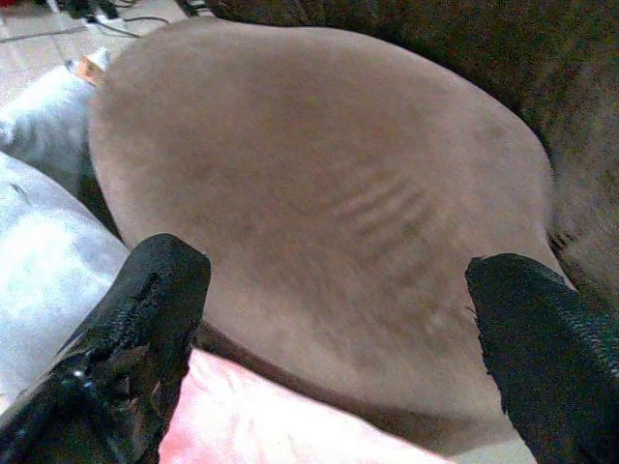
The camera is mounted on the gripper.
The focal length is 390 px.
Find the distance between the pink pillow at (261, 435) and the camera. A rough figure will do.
27 cm

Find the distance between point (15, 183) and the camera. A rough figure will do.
39 cm

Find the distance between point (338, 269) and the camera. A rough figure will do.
31 cm

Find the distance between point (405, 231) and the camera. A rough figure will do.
34 cm

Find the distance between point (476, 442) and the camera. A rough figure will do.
29 cm

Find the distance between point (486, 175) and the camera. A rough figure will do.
41 cm

